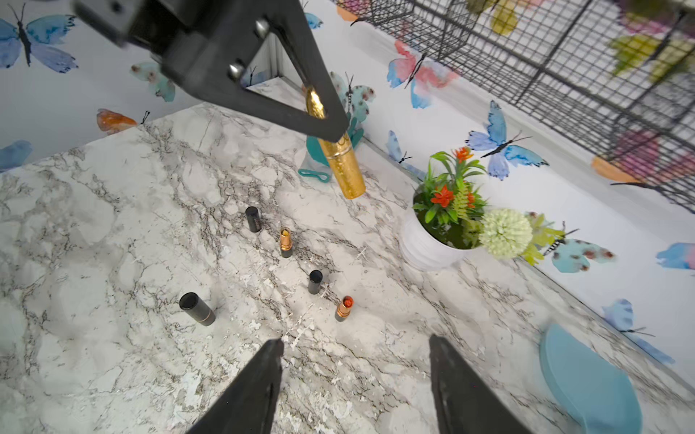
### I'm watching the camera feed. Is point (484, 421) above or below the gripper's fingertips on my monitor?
below

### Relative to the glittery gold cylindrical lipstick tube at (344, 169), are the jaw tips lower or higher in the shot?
lower

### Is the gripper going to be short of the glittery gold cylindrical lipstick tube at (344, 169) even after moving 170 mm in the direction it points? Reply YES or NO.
NO

